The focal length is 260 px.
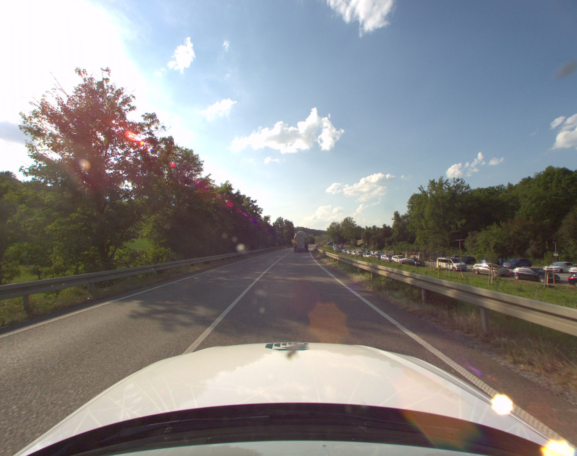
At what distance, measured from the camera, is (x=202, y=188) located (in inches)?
930

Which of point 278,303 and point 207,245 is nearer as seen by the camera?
point 278,303

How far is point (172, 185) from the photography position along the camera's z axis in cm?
1682

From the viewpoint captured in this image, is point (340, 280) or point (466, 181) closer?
point (340, 280)

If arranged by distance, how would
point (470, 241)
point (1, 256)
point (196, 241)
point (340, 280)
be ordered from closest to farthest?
point (340, 280), point (196, 241), point (1, 256), point (470, 241)

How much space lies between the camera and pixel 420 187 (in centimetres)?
7522

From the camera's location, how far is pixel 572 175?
49402mm

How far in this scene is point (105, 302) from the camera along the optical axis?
23.4ft

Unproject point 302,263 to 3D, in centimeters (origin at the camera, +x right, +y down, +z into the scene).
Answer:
(103, 285, 2100)

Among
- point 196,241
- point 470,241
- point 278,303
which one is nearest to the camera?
point 278,303

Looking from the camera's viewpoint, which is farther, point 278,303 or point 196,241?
point 196,241

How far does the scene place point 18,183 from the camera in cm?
1396

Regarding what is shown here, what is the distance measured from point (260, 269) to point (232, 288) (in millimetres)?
7368

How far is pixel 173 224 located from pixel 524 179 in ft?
279

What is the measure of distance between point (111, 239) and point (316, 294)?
15610mm

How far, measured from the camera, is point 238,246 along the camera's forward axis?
124 feet

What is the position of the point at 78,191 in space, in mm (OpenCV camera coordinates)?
(-12387, -2095, 15378)

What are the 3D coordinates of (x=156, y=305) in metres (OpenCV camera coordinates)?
(-3.44, 2.01, 6.69)

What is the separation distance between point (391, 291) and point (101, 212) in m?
18.4

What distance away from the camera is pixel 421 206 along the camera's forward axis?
76869 mm

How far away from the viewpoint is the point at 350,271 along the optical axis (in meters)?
13.3

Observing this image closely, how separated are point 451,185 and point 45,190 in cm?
7298

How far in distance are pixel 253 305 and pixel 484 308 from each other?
480 cm
